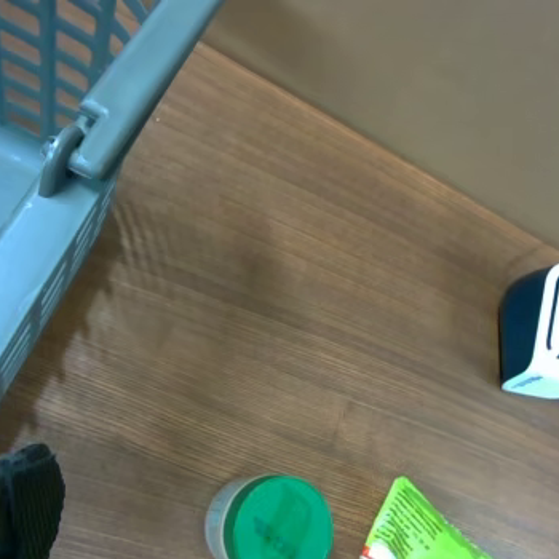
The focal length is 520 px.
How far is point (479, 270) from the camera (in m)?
0.569
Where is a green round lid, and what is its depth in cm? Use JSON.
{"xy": [280, 529], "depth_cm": 32.0}
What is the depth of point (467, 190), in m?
0.594
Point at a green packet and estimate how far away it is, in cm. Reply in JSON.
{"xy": [414, 545], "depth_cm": 41.4}
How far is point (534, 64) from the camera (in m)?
0.436
